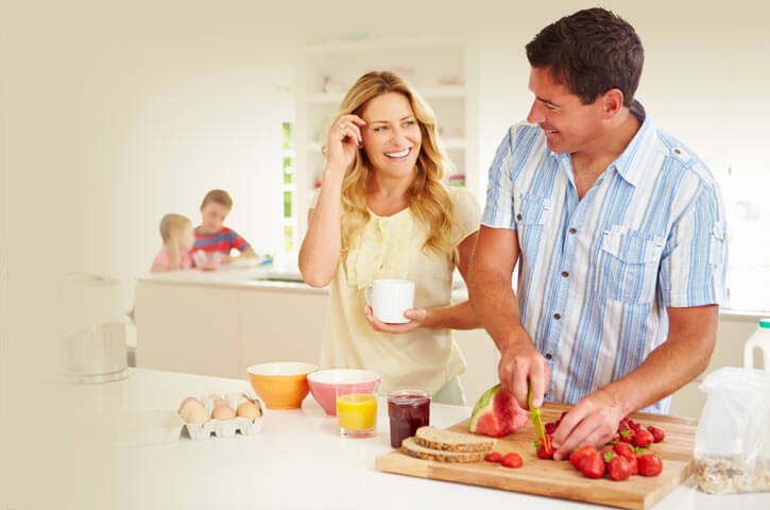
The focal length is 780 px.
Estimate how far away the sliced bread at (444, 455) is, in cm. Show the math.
Opposite edges: (401, 446), (483, 460)
Actual span ~ 13.1 cm
Span in pixels = sqrt((483 - 401)**2 + (460 - 446)**2) = 83 px
Depth = focal length * actual span / span in pixels = 780 * 13.1 / 83 = 123.1 cm
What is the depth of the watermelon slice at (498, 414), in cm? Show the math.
Opposite edges: (471, 432), (510, 394)
Actual span ~ 9.7 cm
Span in pixels = sqrt((510 - 471)**2 + (432 - 394)**2) = 54 px
Depth = focal length * actual span / span in pixels = 780 * 9.7 / 54 = 140.1 cm
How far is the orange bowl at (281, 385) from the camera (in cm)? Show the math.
Opposite edges: (247, 369), (316, 369)
Actual span ~ 14.6 cm
Span in pixels = 316 - 247 = 69 px
Depth = focal length * actual span / span in pixels = 780 * 14.6 / 69 = 165.0 cm
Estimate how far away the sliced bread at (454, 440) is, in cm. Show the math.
Opposite edges: (415, 434), (491, 449)
Actual span ~ 12.7 cm
Span in pixels = sqrt((491 - 415)**2 + (449 - 434)**2) = 77 px
Depth = focal length * actual span / span in pixels = 780 * 12.7 / 77 = 128.6 cm
